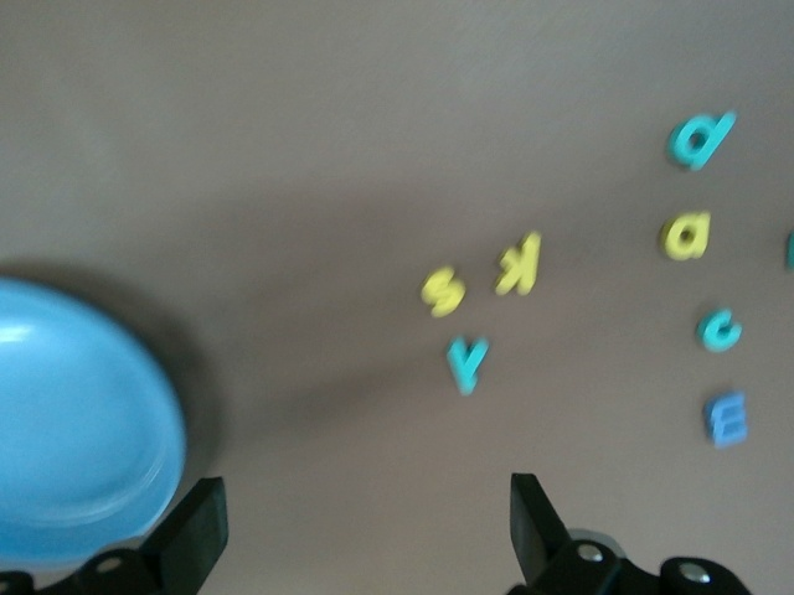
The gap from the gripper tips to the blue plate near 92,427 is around 240 millimetres.
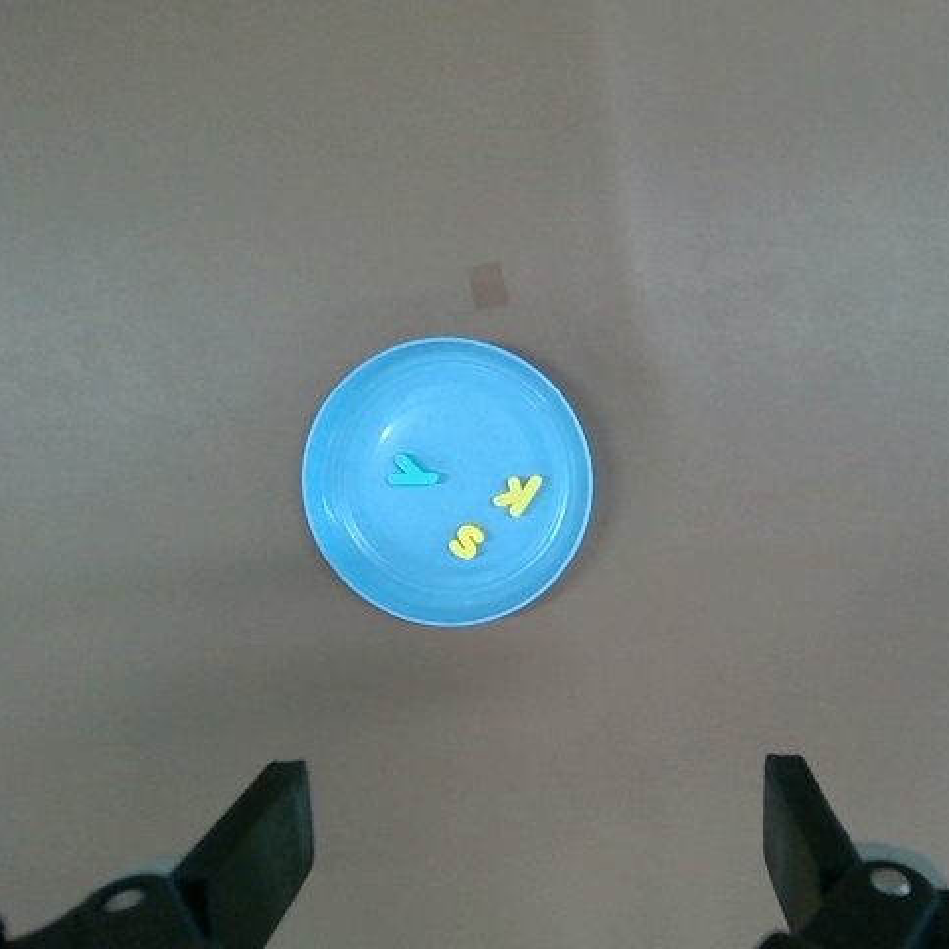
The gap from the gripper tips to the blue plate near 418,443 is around 399 millimetres.
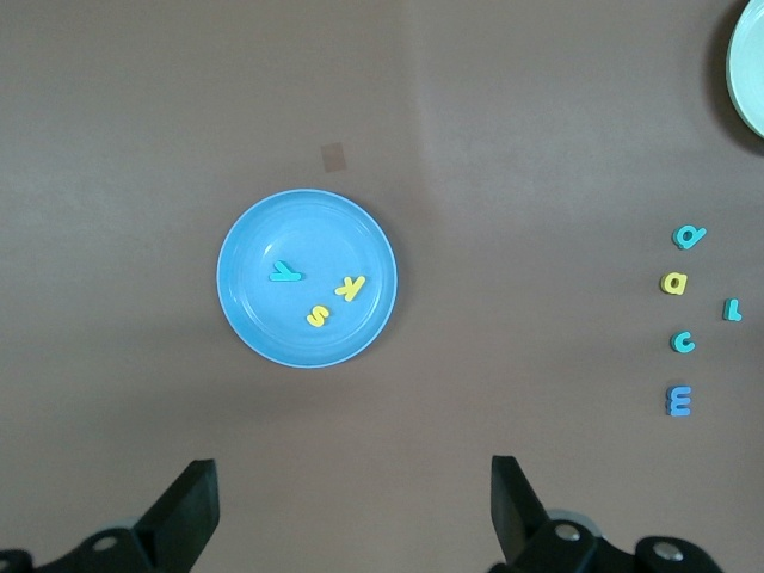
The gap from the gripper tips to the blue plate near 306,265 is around 381 millimetres.
